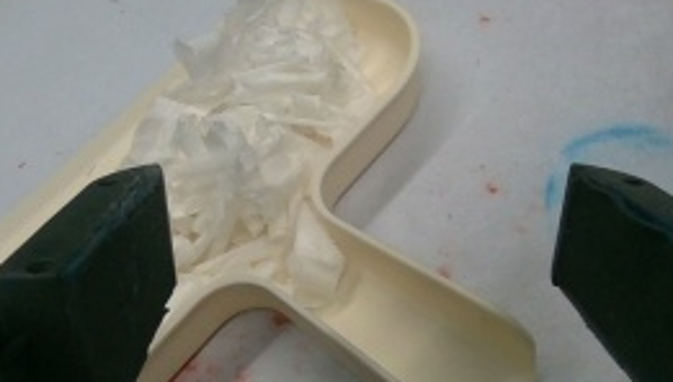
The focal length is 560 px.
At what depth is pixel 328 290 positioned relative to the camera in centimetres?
14.7

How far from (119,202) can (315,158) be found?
0.249 ft

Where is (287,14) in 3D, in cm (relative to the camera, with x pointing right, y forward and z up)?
(-1.6, 19.0, 5.8)

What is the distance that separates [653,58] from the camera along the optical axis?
0.170 meters

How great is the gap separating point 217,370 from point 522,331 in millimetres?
78

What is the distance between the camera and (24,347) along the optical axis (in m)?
0.071

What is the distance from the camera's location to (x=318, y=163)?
0.157m

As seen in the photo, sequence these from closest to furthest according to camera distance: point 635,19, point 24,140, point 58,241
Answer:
1. point 58,241
2. point 635,19
3. point 24,140

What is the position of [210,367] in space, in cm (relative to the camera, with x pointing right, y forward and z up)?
(-3.4, 14.6, -4.7)

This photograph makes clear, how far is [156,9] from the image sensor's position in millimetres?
257

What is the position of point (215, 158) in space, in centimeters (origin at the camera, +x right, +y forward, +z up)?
(-3.2, 15.0, 0.8)

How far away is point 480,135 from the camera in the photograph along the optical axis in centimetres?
16.9

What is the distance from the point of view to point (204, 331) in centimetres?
14.5

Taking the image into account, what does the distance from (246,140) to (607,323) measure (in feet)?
0.325

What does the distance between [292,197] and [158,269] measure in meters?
0.058

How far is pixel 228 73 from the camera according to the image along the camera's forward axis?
6.85 inches

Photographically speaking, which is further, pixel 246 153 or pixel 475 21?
pixel 475 21

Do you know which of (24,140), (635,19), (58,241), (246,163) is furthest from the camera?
(24,140)

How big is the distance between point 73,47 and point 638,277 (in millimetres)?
249

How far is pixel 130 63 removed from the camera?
23.8 cm

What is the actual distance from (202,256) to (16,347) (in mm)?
89

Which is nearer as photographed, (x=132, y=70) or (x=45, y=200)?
(x=45, y=200)

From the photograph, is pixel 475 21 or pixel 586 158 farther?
pixel 475 21
